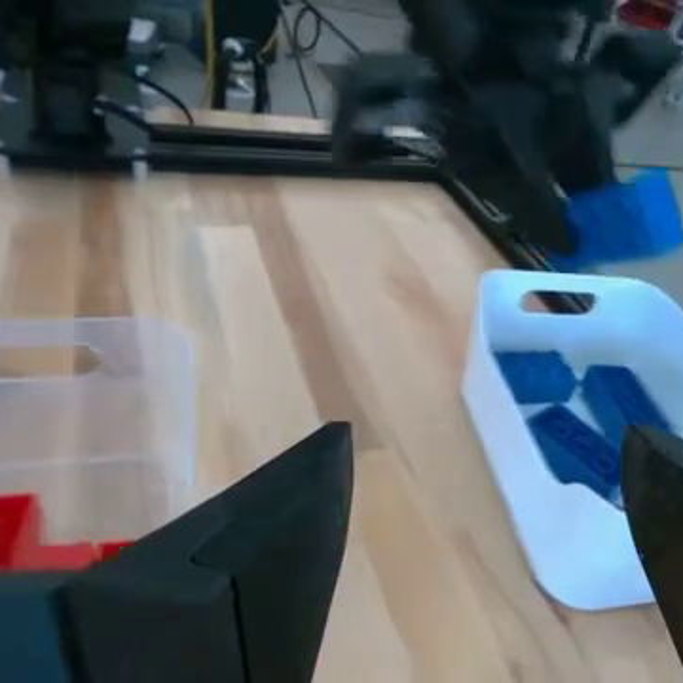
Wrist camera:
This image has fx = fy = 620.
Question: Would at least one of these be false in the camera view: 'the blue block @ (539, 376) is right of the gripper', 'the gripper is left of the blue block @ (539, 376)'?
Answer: no

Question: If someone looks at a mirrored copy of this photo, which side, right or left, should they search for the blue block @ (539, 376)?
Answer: left

